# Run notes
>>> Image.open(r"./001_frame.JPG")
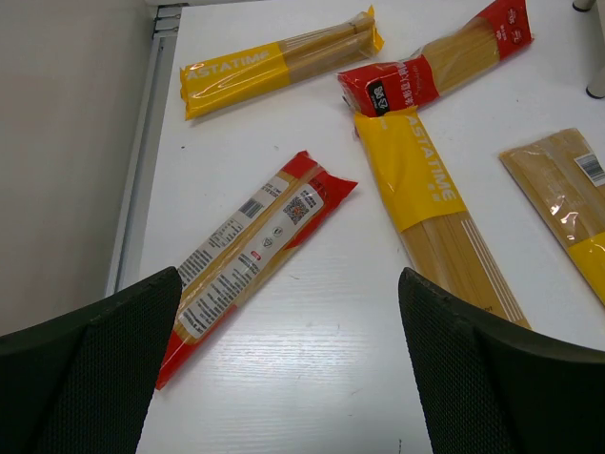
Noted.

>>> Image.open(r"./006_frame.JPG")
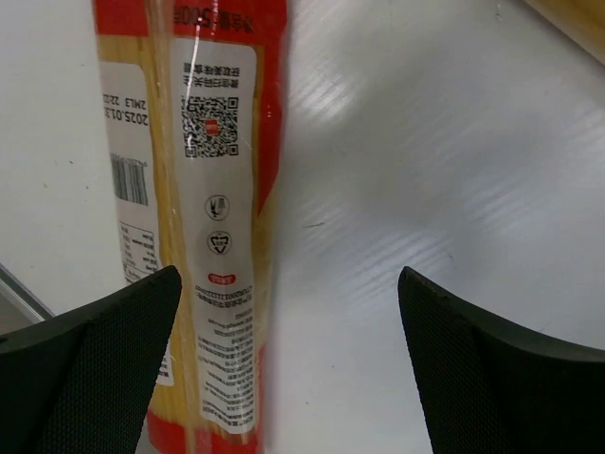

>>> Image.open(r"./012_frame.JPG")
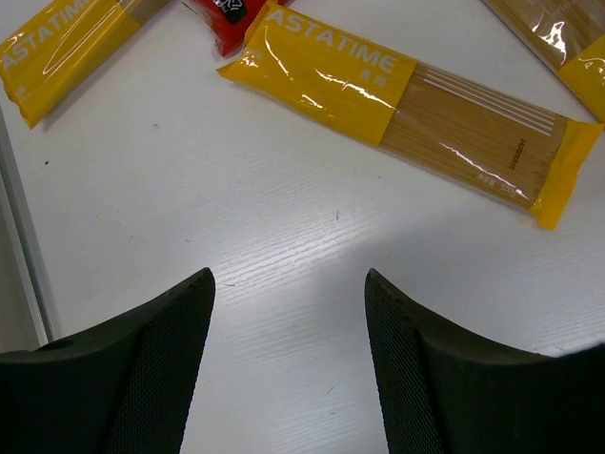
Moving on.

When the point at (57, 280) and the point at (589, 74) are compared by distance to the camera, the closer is the point at (589, 74).
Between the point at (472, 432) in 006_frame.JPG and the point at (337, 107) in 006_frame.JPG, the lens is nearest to the point at (472, 432) in 006_frame.JPG.
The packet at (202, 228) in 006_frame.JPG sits 0.154 meters from the camera.
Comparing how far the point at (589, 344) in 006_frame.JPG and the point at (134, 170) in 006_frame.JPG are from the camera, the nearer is the point at (134, 170) in 006_frame.JPG.
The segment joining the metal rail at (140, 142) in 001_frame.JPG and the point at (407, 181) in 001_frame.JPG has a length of 0.353 meters.
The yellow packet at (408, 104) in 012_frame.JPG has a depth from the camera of 0.300 meters.
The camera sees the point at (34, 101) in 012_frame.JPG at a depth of 0.354 meters.
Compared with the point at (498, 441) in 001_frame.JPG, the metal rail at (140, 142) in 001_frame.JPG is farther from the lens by 0.431 meters.
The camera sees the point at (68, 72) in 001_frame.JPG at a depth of 0.402 meters.
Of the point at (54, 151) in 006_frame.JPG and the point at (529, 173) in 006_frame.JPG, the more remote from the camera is the point at (54, 151) in 006_frame.JPG.
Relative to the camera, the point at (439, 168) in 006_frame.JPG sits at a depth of 0.168 meters.
